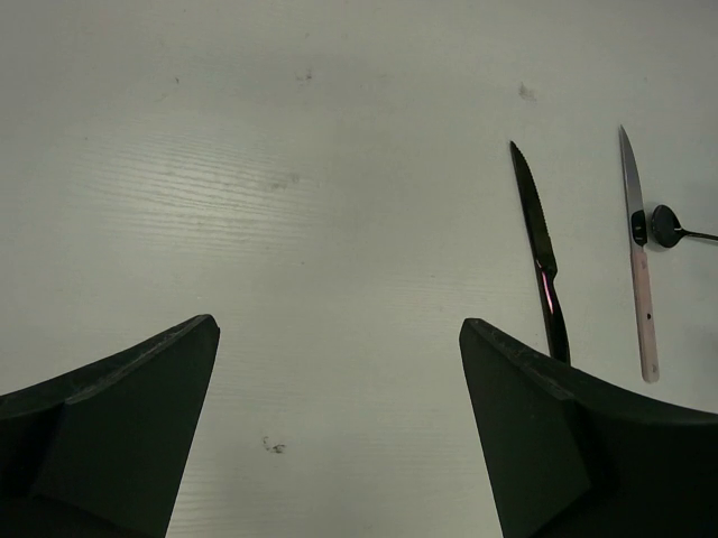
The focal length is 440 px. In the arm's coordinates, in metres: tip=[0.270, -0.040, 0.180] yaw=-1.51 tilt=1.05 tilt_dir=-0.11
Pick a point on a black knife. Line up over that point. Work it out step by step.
Black knife: at (540, 240)
Going straight down, the gripper lands at: (281, 332)
Offset right in the picture ≈ 0.211 m
Offset up in the picture ≈ 0.077 m
Picture right, in the arm's axes = (cos(yaw), sin(yaw)) = (cos(-1.51), sin(-1.51)) = (0.061, -0.998)
Picture up, in the arm's axes = (-sin(yaw), cos(yaw)) = (0.998, 0.061)
Move = offset right × picture right + offset up × picture up = 0.211 × (0.061, -0.998) + 0.077 × (0.998, 0.061) = (0.090, -0.206) m
Target = tip + move = (0.270, -0.040) + (0.090, -0.206) = (0.360, -0.246) m
Distance to move = √(0.090² + (-0.206)²) = 0.225 m
Lined up before the move (within 0.02 m)? 0.225 ≥ 0.02, so no
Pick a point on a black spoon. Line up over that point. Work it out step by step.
Black spoon: at (666, 229)
Going straight down, the gripper lands at: (281, 332)
Offset right in the picture ≈ 0.336 m
Offset up in the picture ≈ 0.093 m
Picture right, in the arm's axes = (cos(yaw), sin(yaw)) = (cos(-1.51), sin(-1.51)) = (0.061, -0.998)
Picture up, in the arm's axes = (-sin(yaw), cos(yaw)) = (0.998, 0.061)
Move = offset right × picture right + offset up × picture up = 0.336 × (0.061, -0.998) + 0.093 × (0.998, 0.061) = (0.113, -0.330) m
Target = tip + move = (0.270, -0.040) + (0.113, -0.330) = (0.383, -0.370) m
Distance to move = √(0.113² + (-0.330)²) = 0.349 m
Lined up before the move (within 0.02 m)? 0.349 ≥ 0.02, so no
